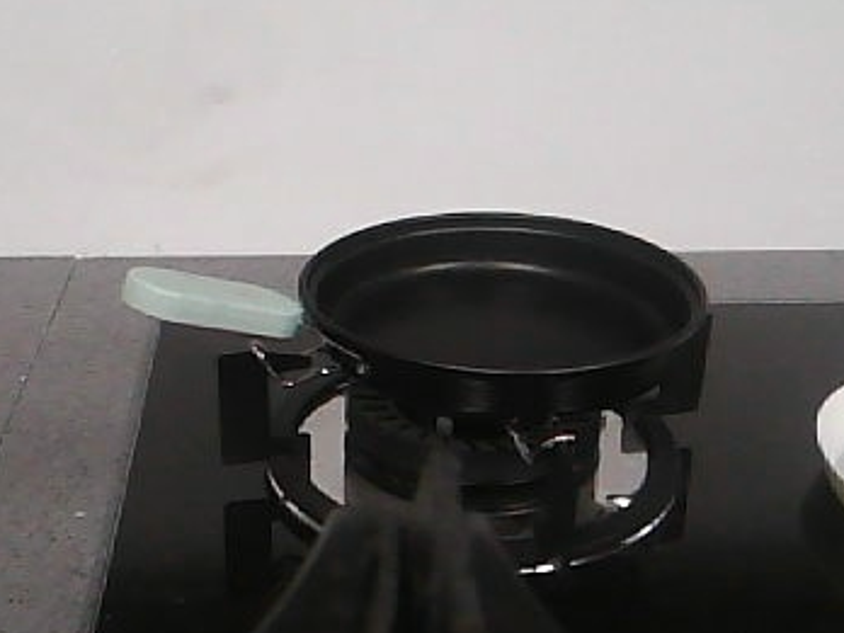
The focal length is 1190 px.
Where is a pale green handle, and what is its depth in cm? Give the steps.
Pixel: (170, 294)
Endpoints: (125, 288), (302, 316)
Size in the image = sqrt((302 - 125)^2 + (316 - 288)^2) = 179 px
True size ≈ 6.4 cm
Distance = focal length * true size / size in the image = 1190 * 6.4 / 179 = 42.5 cm
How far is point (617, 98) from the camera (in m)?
0.744
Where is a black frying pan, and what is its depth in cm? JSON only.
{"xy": [500, 316], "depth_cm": 53.3}
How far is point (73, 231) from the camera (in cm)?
74.4
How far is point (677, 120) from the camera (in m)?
0.755
